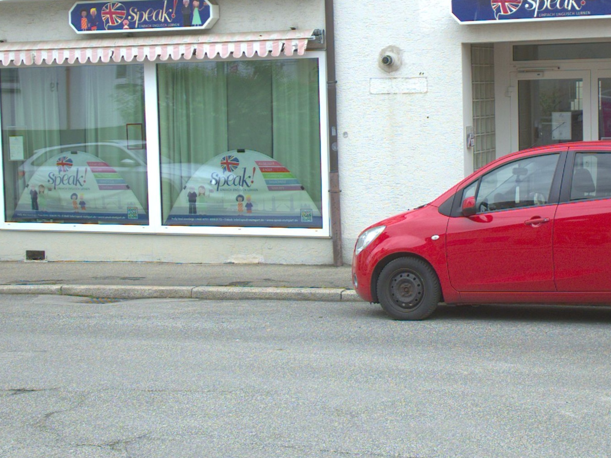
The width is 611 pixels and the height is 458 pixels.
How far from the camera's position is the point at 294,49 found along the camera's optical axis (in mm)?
18155

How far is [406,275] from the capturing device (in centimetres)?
1403

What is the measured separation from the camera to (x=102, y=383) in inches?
446

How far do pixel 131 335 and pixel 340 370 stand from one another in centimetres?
311

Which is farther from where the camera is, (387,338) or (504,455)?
(387,338)

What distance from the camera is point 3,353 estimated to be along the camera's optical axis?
13.0 metres

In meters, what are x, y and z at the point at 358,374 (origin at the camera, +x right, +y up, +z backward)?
(0.39, -1.05, -11.34)

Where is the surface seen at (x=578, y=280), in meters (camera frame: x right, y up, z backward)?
(2.32, -0.43, -13.27)

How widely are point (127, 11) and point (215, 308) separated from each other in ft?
15.7

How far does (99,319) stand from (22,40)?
6077mm

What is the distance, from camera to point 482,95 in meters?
17.6

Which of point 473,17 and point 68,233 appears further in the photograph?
point 68,233

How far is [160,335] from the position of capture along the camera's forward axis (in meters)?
14.0

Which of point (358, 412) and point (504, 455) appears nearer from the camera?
point (504, 455)

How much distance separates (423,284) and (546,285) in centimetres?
116

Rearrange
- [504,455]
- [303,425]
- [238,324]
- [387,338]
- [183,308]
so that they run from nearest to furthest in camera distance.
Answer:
[504,455] → [303,425] → [387,338] → [238,324] → [183,308]

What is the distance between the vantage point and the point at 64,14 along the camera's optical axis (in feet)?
64.8

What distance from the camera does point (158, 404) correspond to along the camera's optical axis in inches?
407

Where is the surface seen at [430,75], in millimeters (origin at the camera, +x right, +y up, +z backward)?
(1405, 1726, -17632)

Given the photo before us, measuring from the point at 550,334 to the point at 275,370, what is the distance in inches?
112

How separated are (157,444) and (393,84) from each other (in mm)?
9328

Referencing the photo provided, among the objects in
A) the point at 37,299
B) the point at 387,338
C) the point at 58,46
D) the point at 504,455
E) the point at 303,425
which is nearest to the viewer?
the point at 504,455

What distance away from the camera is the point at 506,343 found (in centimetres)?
1263
